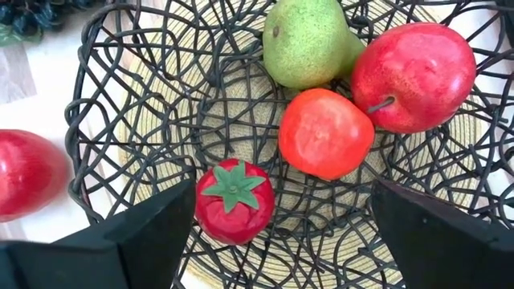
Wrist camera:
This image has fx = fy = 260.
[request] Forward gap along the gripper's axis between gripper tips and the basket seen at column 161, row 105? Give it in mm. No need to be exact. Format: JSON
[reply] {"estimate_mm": 131}
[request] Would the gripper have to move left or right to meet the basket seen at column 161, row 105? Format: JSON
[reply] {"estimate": "left"}
